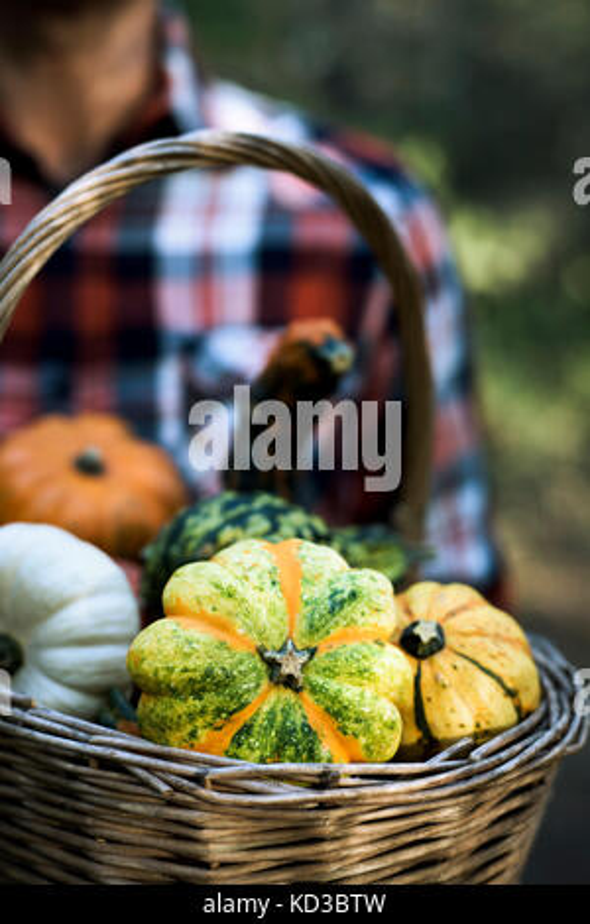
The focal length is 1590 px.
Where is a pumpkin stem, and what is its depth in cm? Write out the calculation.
Position in the image: (288, 665)
Edges: (258, 649), (301, 675)
Size in pixels = sqrt((301 - 258)^2 + (675 - 649)^2) = 50 px
True size: about 2.0 cm
Distance = focal length * true size / size in pixels = 1590 * 2.0 / 50 = 63.6 cm
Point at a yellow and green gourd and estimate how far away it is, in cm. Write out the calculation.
Position in the image: (274, 659)
Edges: (130, 651), (408, 665)
Size in pixels = sqrt((408 - 130)^2 + (665 - 651)^2) = 278 px
True size: about 11.0 cm
Distance = focal length * true size / size in pixels = 1590 * 11.0 / 278 = 62.9 cm
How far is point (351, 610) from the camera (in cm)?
64.8
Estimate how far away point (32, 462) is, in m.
0.87
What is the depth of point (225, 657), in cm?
62.9
